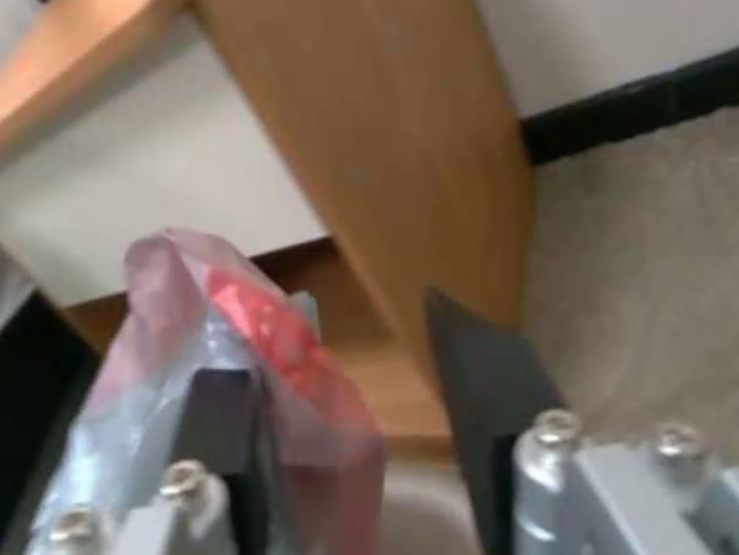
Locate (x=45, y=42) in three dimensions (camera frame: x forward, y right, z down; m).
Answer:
(0.466, -0.277, -0.151)

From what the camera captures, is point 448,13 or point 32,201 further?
point 448,13

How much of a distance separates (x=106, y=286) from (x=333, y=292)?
27.0cm

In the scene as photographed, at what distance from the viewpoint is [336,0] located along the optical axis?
40.4 cm

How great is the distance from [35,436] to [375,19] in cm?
52.2

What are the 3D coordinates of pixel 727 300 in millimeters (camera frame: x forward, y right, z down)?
(538, 315, 15)

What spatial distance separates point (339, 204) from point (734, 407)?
0.354 metres

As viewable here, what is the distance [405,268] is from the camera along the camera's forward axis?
1.477 feet

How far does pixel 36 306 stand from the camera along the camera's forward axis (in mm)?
629

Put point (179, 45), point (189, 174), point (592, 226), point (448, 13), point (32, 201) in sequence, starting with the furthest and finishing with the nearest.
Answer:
1. point (592, 226)
2. point (448, 13)
3. point (32, 201)
4. point (189, 174)
5. point (179, 45)

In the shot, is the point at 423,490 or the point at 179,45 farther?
the point at 423,490

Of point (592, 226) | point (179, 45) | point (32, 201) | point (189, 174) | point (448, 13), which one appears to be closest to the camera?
point (179, 45)

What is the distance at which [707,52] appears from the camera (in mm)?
599

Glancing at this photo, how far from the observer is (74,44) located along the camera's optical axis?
363 mm

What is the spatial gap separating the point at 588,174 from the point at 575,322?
15.0 centimetres

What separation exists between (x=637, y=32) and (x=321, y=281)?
403 mm

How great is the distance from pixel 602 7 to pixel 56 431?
70.1cm

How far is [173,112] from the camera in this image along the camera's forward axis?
35.5 cm

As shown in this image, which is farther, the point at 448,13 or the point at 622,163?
the point at 622,163

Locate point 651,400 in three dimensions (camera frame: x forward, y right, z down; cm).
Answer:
(53.3, 24.7, 8.1)

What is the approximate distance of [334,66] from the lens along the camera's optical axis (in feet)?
1.296

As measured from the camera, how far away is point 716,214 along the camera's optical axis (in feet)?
1.902

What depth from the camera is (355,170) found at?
40.5 centimetres
